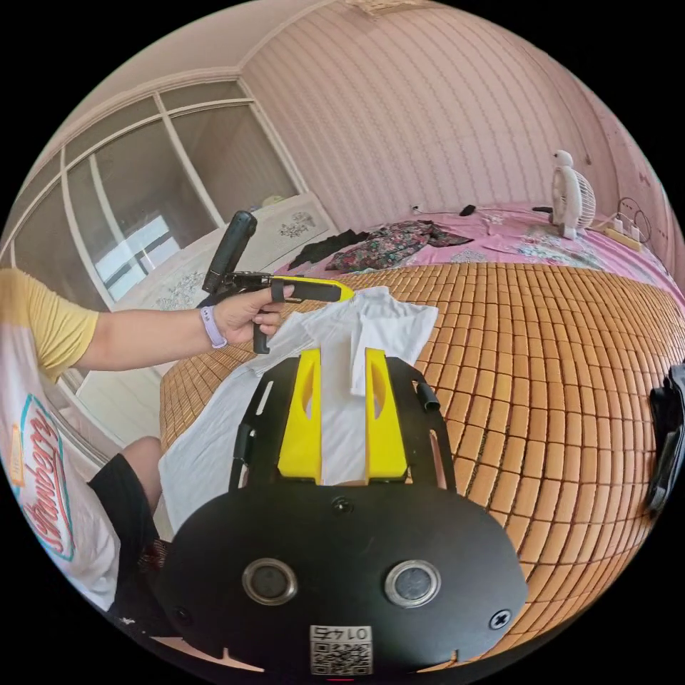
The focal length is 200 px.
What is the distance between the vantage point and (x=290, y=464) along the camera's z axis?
5.9 centimetres

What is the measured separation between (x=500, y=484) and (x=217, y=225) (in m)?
1.701

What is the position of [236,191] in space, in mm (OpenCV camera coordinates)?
(-889, -1318, 1225)

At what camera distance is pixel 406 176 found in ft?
3.569

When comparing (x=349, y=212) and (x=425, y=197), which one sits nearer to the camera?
(x=425, y=197)

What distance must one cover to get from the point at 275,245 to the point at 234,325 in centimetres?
134.2

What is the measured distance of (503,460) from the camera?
13.1cm

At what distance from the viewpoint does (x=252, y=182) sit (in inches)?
51.46

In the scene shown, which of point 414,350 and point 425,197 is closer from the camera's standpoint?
point 414,350

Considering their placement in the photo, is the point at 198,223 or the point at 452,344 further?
the point at 198,223

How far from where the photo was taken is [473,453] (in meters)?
0.152

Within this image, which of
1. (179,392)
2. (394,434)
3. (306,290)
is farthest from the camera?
(179,392)

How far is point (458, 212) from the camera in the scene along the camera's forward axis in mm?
891

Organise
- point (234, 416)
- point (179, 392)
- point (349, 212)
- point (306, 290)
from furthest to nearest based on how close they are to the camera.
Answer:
point (349, 212)
point (179, 392)
point (234, 416)
point (306, 290)

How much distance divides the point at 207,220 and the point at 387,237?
1311mm

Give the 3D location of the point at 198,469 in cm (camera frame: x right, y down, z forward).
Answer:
(-26.3, 21.8, 26.7)

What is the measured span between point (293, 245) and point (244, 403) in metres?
1.413

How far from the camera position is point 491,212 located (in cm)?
69.5

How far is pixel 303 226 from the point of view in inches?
58.01

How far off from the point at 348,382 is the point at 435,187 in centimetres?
153.8

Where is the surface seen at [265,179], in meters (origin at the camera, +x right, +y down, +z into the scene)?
(-0.712, -1.571, 1.377)

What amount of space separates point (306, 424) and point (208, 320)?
24.8 centimetres

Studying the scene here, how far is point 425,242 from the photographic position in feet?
2.022
